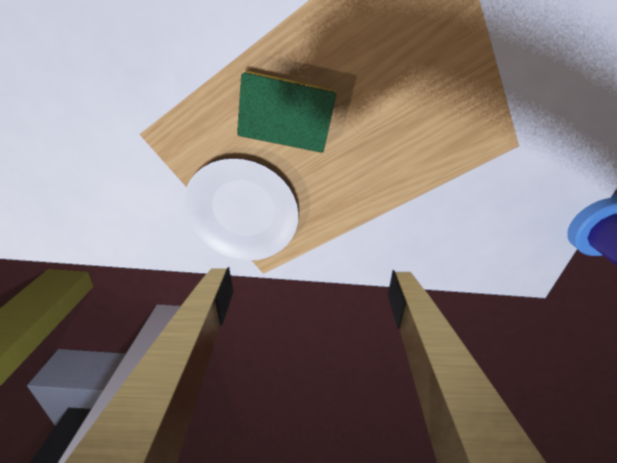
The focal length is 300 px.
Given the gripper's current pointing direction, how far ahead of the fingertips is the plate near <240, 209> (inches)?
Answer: 11.4
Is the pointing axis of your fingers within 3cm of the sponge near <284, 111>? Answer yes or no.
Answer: no
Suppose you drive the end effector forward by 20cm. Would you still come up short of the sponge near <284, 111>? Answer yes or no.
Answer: yes
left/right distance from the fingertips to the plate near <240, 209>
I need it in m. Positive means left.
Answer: 0.107
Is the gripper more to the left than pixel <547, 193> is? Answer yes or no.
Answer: yes
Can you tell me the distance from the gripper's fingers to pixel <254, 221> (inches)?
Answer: 13.0
